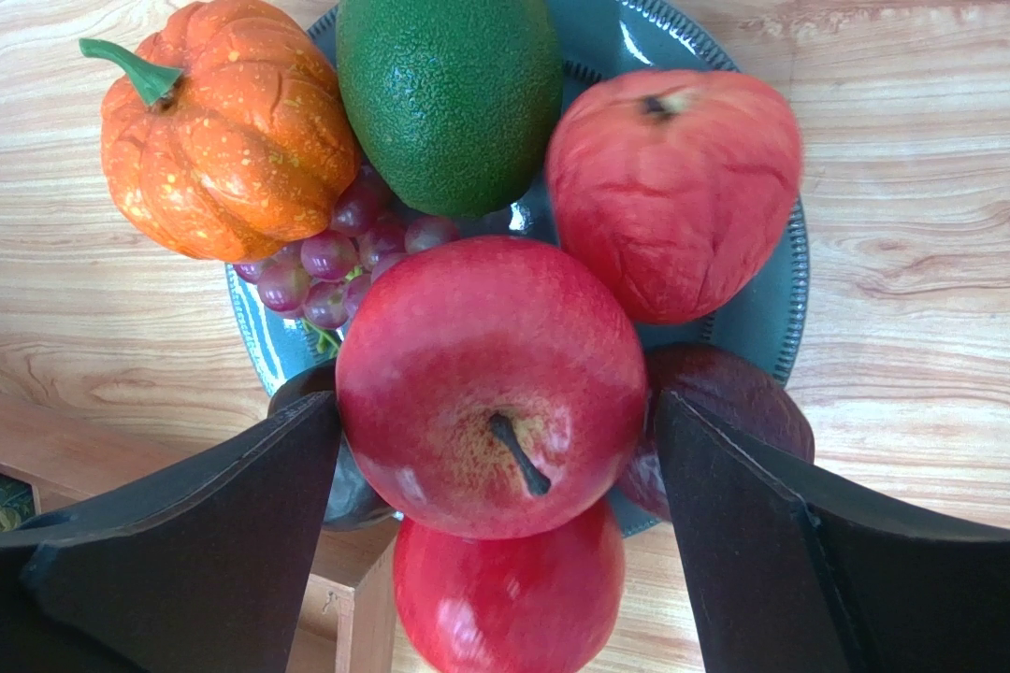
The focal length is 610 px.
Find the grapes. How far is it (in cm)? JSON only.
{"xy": [314, 266], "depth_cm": 20.5}
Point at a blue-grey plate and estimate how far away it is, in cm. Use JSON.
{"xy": [766, 301], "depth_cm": 19.5}
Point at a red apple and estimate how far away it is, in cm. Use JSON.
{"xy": [468, 337], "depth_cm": 12.9}
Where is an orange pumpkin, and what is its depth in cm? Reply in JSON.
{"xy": [237, 134], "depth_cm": 16.1}
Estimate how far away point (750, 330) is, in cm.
20.0
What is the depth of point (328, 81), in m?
0.179
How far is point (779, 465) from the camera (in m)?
0.094
